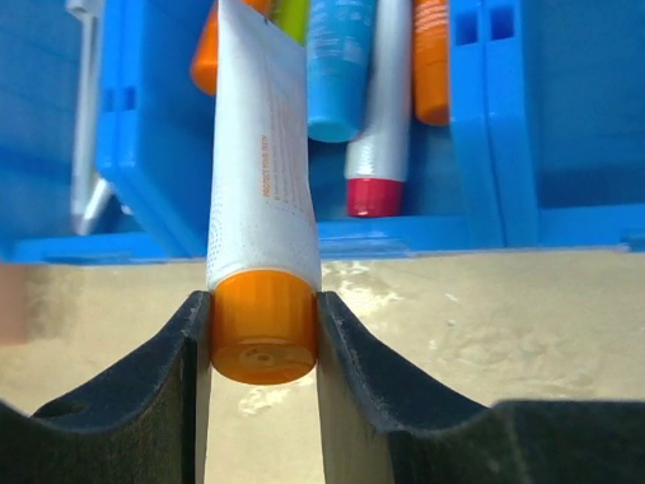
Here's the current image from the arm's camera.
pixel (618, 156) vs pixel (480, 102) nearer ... Pixel (480, 102)
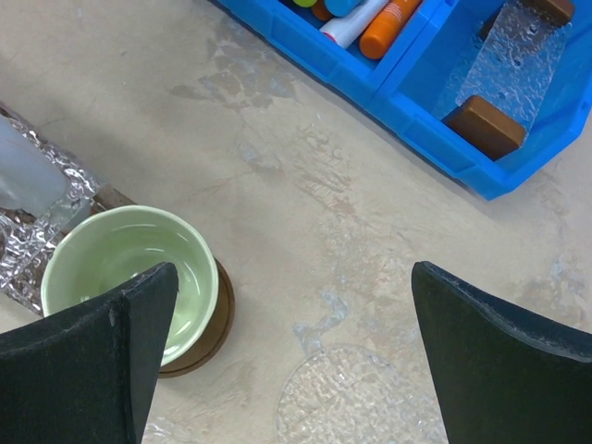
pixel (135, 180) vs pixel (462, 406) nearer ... Pixel (462, 406)
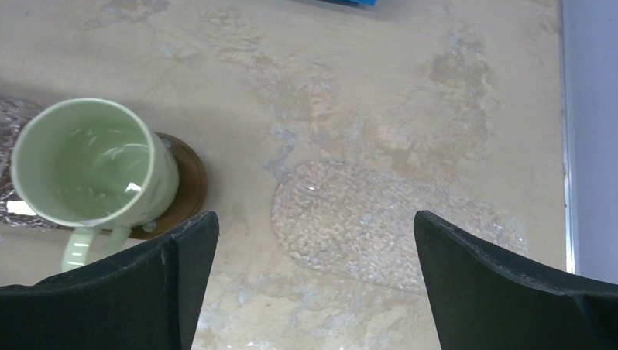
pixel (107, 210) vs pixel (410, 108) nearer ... Pixel (107, 210)
